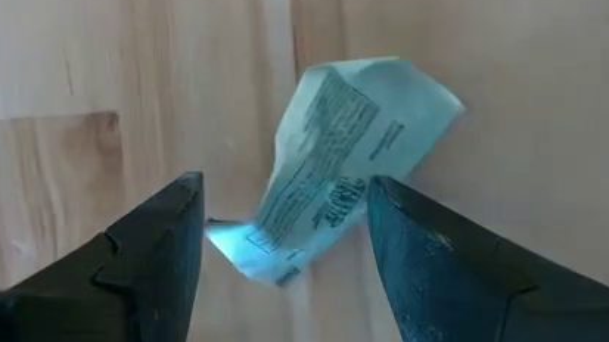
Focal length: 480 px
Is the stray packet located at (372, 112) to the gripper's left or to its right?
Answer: Right.
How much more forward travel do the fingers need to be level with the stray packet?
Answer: 1.1 centimeters.
